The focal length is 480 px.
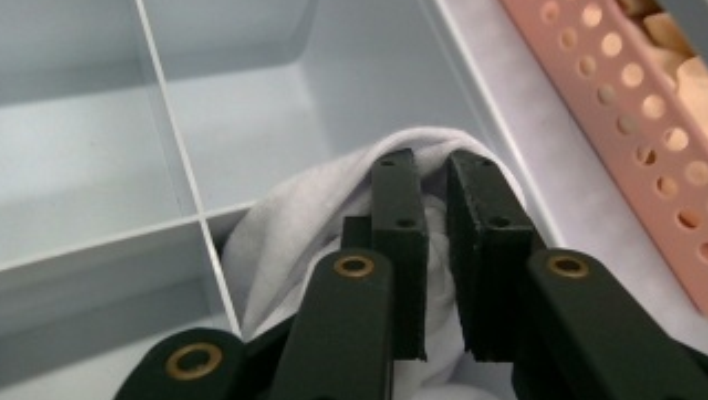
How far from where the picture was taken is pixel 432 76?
0.386 feet

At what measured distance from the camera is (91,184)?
15.1 centimetres

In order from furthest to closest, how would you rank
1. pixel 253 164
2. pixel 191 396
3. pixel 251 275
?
1. pixel 253 164
2. pixel 251 275
3. pixel 191 396

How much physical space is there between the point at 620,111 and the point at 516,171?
0.443 ft

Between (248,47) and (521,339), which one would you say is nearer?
(521,339)

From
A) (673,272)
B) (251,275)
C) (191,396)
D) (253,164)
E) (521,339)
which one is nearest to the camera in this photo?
(191,396)

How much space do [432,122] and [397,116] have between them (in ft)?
0.055

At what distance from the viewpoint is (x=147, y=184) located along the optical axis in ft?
0.508

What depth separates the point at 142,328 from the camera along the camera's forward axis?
5.50 inches

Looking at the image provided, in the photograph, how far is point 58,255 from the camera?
0.301 ft

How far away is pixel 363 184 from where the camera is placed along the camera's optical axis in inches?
3.54

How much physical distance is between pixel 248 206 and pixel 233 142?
69 millimetres

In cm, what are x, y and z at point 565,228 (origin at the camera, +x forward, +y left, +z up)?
(19.5, -8.8, -1.2)

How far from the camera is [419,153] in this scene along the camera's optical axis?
0.310 ft

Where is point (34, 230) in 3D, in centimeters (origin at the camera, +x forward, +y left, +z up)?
(14.2, 9.1, -0.9)

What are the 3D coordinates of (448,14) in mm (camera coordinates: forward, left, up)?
(110, -22, 44)

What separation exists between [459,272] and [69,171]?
0.126m

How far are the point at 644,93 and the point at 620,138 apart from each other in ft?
0.076

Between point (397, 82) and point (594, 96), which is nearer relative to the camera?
point (397, 82)

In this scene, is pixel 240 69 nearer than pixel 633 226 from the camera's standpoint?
Yes

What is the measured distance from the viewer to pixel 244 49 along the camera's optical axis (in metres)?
0.177

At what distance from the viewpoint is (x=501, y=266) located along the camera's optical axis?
74mm

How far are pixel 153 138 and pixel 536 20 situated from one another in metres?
0.171
